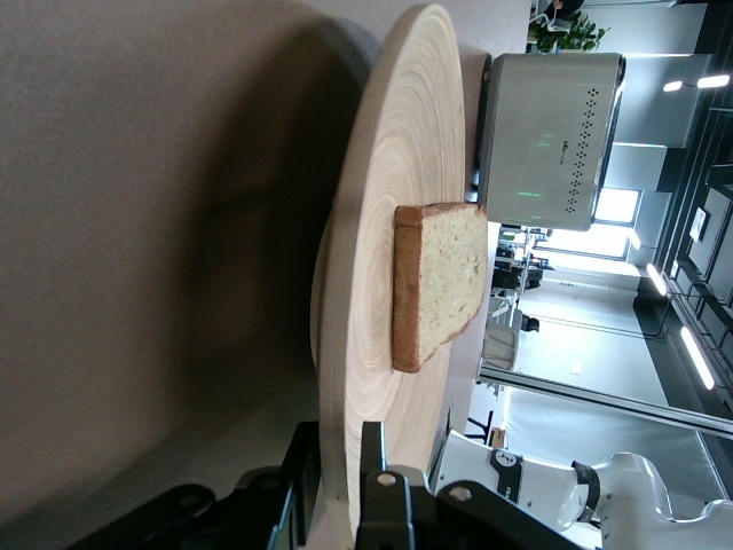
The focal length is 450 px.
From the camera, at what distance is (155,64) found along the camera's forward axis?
119mm

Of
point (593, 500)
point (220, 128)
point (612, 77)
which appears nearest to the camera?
point (220, 128)

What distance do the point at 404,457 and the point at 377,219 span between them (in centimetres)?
19.4

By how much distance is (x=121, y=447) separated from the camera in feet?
0.425

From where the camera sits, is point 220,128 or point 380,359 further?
point 380,359

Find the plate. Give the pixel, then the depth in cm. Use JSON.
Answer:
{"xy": [378, 229], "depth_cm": 23.3}

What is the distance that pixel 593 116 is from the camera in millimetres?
583

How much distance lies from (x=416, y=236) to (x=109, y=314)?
0.557 feet

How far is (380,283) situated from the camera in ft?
0.799

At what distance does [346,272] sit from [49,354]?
80 mm

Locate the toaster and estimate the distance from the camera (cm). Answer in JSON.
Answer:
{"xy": [545, 138], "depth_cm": 61.4}

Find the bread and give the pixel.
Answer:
(441, 282)

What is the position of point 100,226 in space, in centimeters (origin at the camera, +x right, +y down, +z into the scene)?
(-6.8, -1.4, 11.2)

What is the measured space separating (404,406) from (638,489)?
63.4 centimetres

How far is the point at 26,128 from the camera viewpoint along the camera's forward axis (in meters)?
0.093

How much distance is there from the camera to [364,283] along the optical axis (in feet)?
0.712

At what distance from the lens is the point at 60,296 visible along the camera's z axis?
10.6cm

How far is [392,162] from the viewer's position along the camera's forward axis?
0.777ft

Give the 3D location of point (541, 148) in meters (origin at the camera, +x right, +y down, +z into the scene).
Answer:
(0.241, -0.185, 0.621)

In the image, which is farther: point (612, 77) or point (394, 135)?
point (612, 77)
